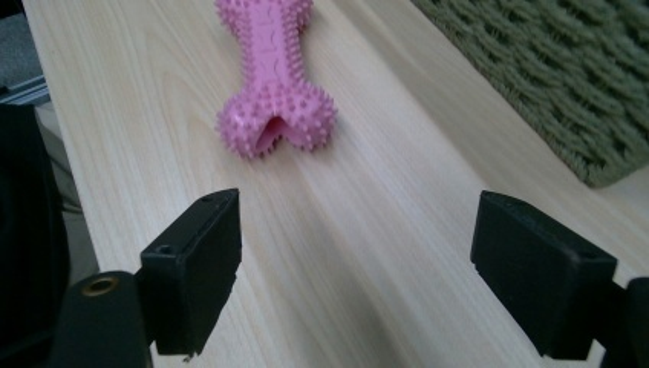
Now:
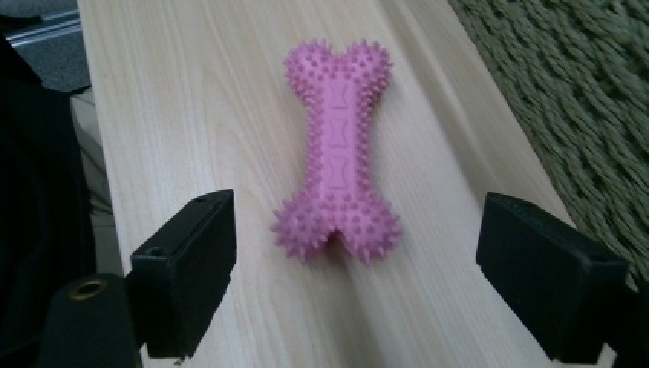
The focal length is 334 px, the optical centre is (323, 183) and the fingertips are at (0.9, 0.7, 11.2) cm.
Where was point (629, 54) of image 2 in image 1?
out of view
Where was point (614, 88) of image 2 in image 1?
out of view
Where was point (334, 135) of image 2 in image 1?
[263, 43]
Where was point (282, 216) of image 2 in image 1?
[223, 113]
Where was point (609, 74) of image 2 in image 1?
out of view
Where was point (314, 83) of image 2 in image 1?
[241, 10]
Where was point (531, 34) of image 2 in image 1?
out of view
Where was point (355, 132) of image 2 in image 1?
[282, 38]
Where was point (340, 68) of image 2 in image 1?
out of view
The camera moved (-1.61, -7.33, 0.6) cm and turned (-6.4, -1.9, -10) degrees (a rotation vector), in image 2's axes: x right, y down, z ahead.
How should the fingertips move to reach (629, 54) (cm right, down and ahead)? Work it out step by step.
Same point in image 1: out of view, so can't triangulate
Depth ≈ 12.5 cm
Right of the camera = (x - centre x) * depth / focal length = (629 - 323) * 12.5 / 334 = 11.5 cm
Down from the camera = (y - centre y) * depth / focal length = (54 - 183) * 12.5 / 334 = -4.8 cm
Offset = (right, down, depth) - fingertips = (11.5, -4.8, 12.5) - (0.9, 0.7, 11.2) = (10.6, -5.5, 1.3) cm
If I closed now, would that point be between the fingertips? no
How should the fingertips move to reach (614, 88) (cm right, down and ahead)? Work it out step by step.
Same point in image 1: out of view, so can't triangulate
Depth ≈ 13.3 cm
Right of the camera = (x - centre x) * depth / focal length = (614 - 323) * 13.3 / 334 = 11.6 cm
Down from the camera = (y - centre y) * depth / focal length = (88 - 183) * 13.3 / 334 = -3.8 cm
Offset = (right, down, depth) - fingertips = (11.6, -3.8, 13.3) - (0.9, 0.7, 11.2) = (10.7, -4.5, 2.1) cm
If I closed now, would that point be between the fingertips? no
